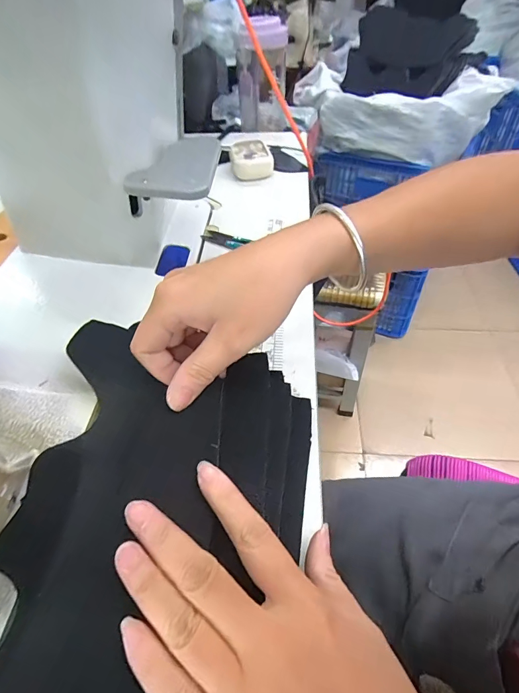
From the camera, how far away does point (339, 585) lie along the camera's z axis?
18.8 cm

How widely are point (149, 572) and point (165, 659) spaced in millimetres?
32

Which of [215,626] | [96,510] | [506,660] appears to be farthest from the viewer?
[506,660]

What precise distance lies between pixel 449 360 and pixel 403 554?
1.12m

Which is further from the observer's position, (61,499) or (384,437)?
(384,437)

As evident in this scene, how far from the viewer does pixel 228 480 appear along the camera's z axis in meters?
0.20

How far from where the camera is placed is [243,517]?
0.595ft

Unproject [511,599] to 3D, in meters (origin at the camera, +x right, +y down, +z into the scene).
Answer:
(0.185, 0.186, 0.279)

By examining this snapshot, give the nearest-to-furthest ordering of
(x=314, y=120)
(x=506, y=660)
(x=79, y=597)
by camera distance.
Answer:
1. (x=79, y=597)
2. (x=506, y=660)
3. (x=314, y=120)

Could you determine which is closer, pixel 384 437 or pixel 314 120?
pixel 314 120

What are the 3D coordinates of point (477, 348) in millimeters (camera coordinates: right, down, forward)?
(786, 6, 1369)

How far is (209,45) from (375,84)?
595 mm

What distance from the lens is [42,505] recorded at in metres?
0.20

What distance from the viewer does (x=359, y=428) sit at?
112.4cm

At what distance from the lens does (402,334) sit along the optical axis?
1.38 metres

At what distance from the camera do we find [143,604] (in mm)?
160

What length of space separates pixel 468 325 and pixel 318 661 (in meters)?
1.43

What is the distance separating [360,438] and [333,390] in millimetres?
164

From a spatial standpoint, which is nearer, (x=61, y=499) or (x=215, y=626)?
(x=215, y=626)

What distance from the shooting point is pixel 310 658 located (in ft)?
0.46

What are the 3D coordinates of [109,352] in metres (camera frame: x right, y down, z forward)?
(-0.104, 0.004, 0.263)

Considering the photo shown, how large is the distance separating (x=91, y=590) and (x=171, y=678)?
5.5cm

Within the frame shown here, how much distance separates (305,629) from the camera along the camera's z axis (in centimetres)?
14.6
